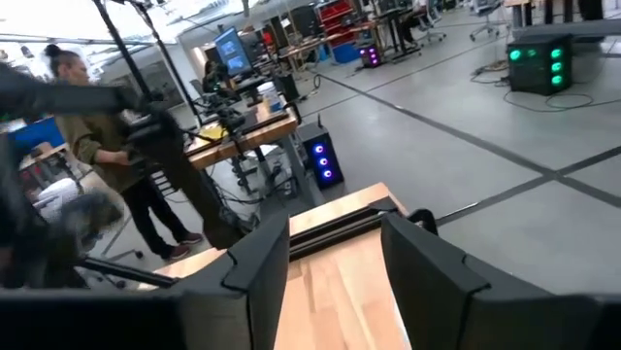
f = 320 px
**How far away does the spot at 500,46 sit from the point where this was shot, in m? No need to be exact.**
about 5.04 meters

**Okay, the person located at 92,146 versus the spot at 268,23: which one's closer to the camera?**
the person located at 92,146

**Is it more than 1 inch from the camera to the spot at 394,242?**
yes

